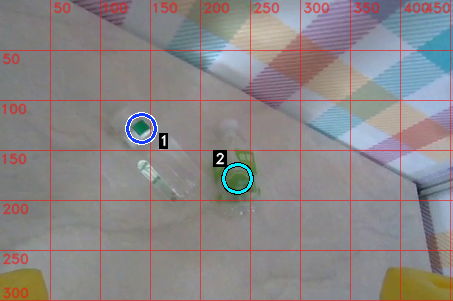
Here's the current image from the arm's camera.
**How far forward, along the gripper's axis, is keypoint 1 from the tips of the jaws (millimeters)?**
Something like 375 millimetres.

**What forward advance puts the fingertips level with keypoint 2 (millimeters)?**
Close to 382 millimetres.

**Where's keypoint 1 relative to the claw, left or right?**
Easy: left.

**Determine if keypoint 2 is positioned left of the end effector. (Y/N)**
N.

